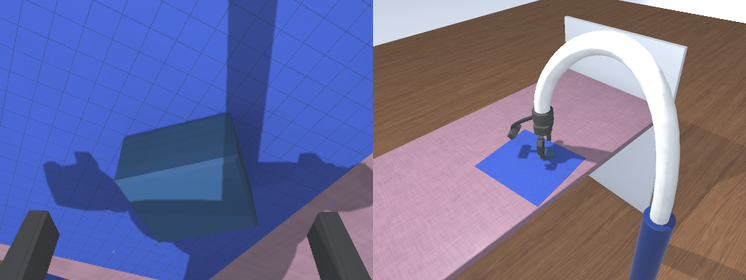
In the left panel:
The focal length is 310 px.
Q: Am I, at my fingertips, closer than 40 mm to the block? Return a boolean.
A: True
